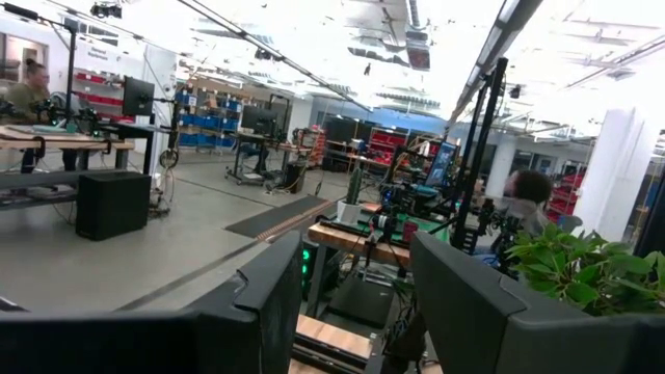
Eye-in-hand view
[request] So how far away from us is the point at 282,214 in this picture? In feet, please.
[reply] 17.2ft.
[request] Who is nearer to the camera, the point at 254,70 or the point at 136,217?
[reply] The point at 136,217.
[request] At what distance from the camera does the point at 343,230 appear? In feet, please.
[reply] 6.6ft.
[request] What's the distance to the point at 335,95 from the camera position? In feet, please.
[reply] 19.7ft.
